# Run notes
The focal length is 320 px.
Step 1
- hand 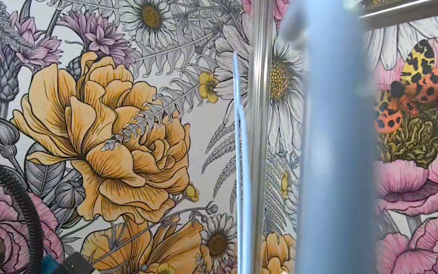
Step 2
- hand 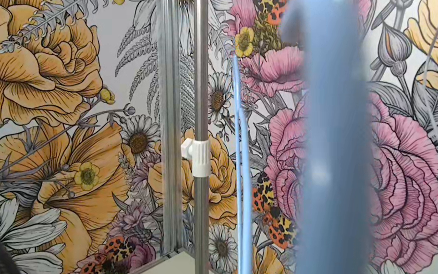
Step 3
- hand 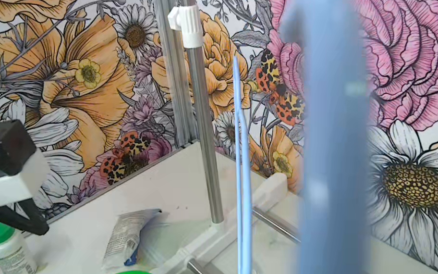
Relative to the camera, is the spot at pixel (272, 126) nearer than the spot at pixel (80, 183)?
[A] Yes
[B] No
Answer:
A
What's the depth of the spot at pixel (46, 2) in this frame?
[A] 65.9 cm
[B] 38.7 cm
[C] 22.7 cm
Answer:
A
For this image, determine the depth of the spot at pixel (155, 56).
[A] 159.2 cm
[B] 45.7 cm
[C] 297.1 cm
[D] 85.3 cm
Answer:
D
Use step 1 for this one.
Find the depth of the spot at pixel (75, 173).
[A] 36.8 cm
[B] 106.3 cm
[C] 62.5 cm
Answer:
C
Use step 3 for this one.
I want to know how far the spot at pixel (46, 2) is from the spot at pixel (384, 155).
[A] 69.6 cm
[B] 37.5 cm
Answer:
A
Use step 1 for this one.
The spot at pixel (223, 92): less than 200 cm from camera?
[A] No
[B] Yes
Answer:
B
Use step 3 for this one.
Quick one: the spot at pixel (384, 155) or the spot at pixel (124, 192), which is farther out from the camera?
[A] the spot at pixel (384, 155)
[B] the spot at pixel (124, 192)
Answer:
B
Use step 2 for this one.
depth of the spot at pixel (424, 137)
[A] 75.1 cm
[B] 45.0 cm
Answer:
B
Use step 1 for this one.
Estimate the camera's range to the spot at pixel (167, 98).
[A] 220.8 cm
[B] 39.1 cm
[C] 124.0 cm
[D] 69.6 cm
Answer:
D
